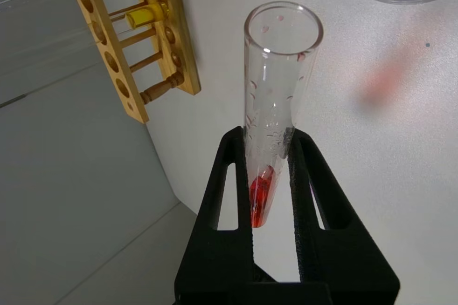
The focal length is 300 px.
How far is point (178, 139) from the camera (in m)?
0.535
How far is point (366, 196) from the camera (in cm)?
27.8
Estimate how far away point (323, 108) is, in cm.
25.7
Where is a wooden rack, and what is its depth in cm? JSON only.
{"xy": [167, 31], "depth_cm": 33.9}
